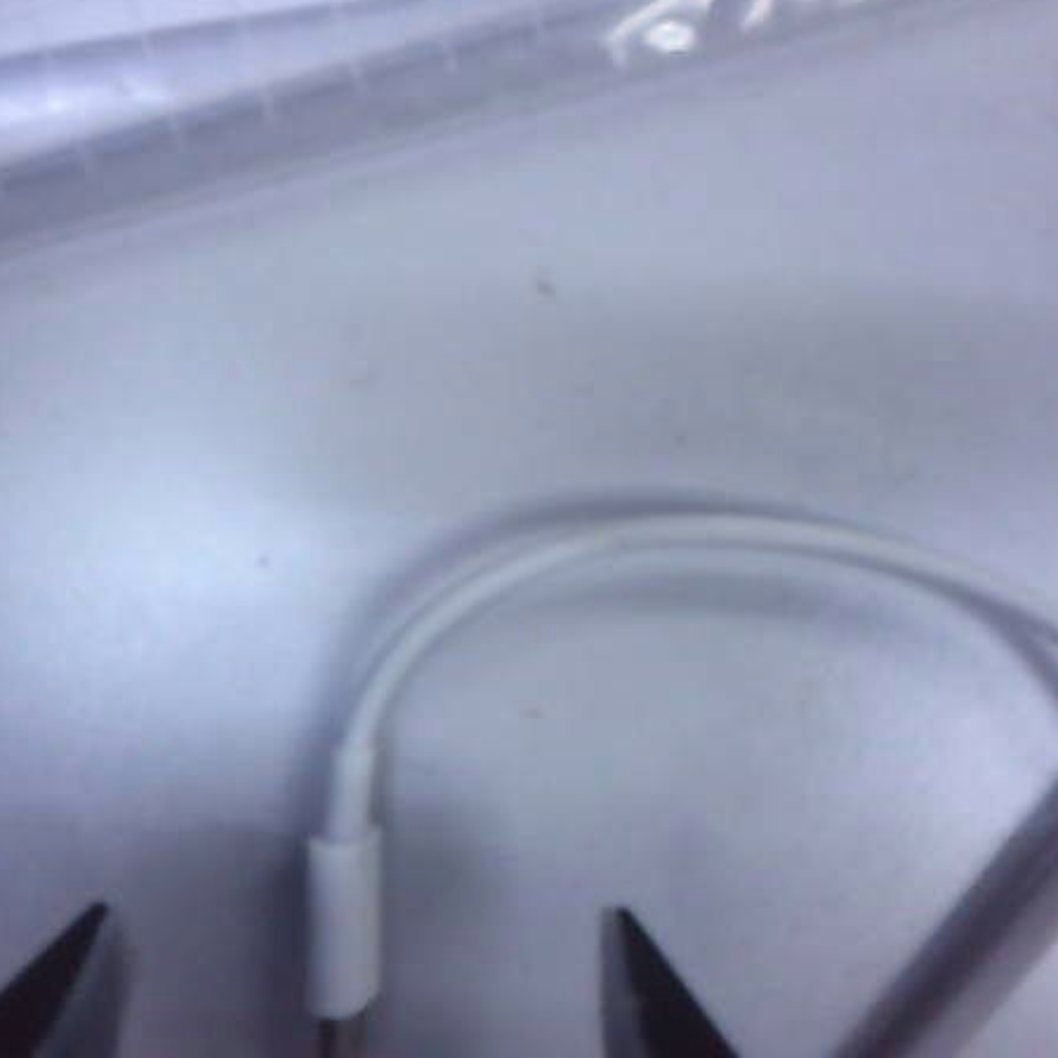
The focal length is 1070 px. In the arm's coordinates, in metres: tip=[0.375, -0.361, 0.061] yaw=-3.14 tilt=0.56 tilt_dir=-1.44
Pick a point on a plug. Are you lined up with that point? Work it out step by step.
Plug: at (342, 929)
Going straight down, the gripper lands at: (398, 840)
Offset right in the image ≈ -0.005 m
Offset up in the image ≈ -0.009 m
Image right, in the arm's axes = (cos(yaw), sin(yaw)) = (cos(-3.14), sin(-3.14)) = (-1.000, -0.002)
Image up, in the arm's axes = (-sin(yaw), cos(yaw)) = (0.002, -1.000)
Move = offset right × image right + offset up × image up = -0.005 × (-1.000, -0.002) + (-0.009) × (0.002, -1.000) = (0.005, 0.009) m
Goal = tip + move = (0.375, -0.361) + (0.005, 0.009) = (0.380, -0.352) m
Distance to move = √(0.005² + 0.009²) = 0.010 m
Lined up (within 0.02 m)? 0.010 < 0.02, so yes
